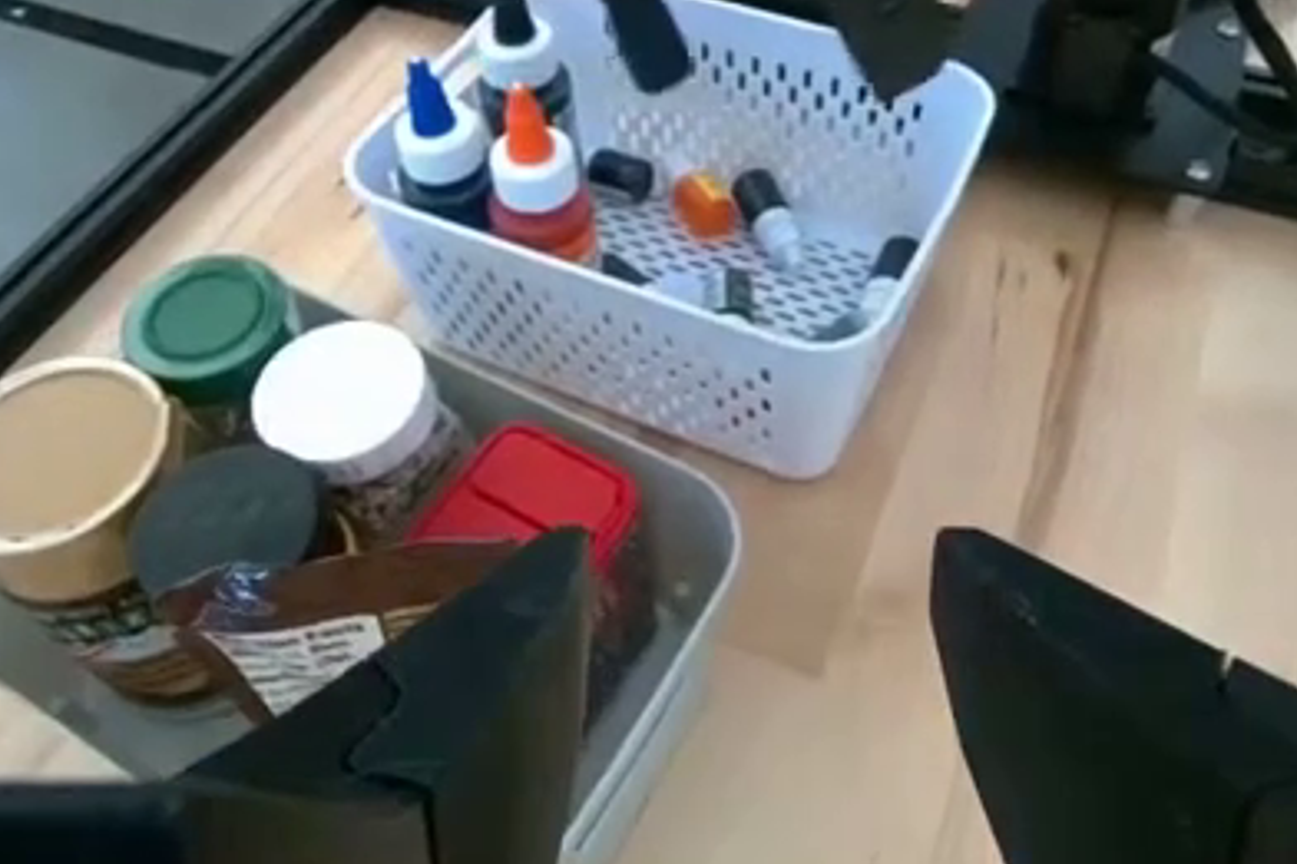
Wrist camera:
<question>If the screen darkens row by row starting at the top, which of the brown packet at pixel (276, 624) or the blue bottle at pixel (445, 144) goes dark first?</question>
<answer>the blue bottle</answer>
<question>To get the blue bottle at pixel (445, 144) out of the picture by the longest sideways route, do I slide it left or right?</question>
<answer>right</answer>
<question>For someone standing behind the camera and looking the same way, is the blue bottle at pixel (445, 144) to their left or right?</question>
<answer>left</answer>
